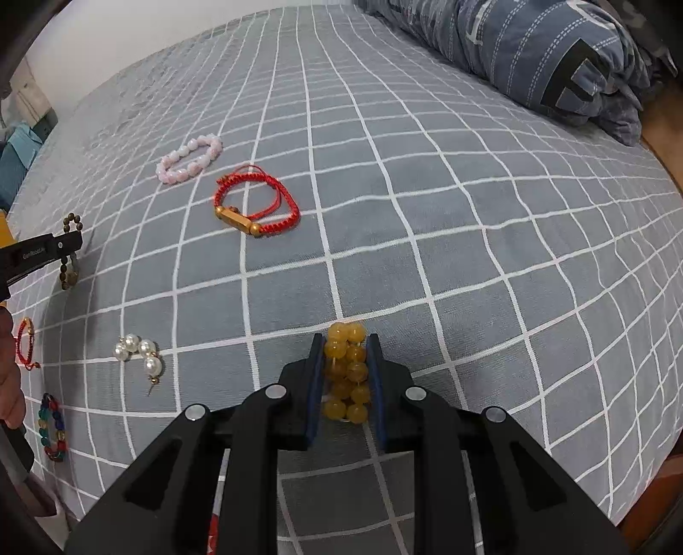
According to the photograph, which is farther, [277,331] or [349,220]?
[349,220]

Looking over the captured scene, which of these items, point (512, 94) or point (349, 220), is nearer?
point (349, 220)

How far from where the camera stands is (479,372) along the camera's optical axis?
113mm

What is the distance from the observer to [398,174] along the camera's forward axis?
171 mm

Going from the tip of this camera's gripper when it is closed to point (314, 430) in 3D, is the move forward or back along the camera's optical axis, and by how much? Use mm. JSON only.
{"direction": "back", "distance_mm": 61}

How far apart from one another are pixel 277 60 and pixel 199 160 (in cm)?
35.8

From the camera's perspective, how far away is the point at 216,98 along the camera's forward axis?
0.951ft

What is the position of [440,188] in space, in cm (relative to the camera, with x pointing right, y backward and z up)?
(6.2, -16.3, 6.0)

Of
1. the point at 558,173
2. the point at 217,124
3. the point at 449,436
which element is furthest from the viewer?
the point at 217,124

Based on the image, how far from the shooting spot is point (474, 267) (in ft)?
0.453

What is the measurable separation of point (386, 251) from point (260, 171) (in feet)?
0.384

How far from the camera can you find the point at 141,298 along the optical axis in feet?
0.439

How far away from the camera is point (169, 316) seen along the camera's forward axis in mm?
129

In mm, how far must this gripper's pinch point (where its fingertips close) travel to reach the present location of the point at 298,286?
43

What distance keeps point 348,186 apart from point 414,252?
0.210 feet

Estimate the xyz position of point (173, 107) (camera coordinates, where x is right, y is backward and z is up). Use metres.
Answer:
(-0.298, -0.302, 0.292)

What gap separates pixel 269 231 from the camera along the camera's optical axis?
14.8 cm

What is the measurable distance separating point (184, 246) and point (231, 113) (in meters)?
0.207

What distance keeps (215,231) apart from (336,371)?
0.390 ft

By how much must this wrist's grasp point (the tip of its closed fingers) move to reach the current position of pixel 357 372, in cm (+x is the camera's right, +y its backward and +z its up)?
(0.2, 2.8, -0.1)

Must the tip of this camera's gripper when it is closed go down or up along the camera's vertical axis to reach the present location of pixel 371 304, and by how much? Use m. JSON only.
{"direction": "up", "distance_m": 0.023}

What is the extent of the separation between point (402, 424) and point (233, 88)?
18.19 inches

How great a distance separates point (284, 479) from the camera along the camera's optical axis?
0.311 ft

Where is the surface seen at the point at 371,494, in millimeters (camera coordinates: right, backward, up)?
(11, -91, -100)

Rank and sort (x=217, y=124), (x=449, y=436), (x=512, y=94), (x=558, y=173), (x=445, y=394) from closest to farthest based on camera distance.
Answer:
(x=449, y=436)
(x=445, y=394)
(x=558, y=173)
(x=217, y=124)
(x=512, y=94)

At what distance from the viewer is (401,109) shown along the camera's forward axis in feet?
0.728

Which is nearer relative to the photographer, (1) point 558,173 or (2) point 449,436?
(2) point 449,436
